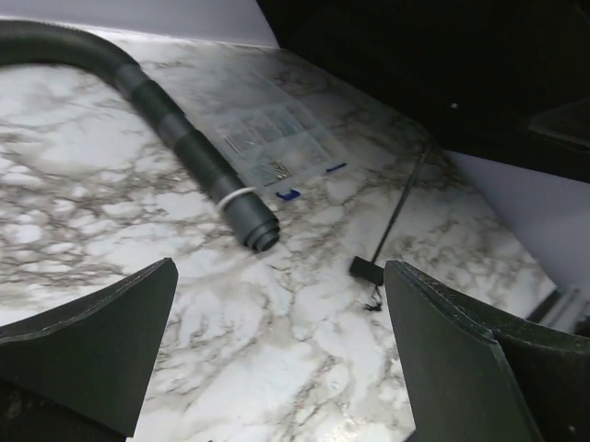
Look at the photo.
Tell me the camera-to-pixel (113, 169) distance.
0.430 m
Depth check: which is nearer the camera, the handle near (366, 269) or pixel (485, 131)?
the handle near (366, 269)
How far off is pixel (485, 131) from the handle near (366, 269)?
0.503 m
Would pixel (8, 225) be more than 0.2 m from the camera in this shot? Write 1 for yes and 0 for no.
1
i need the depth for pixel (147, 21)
0.598 m
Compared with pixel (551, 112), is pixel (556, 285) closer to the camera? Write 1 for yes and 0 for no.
0
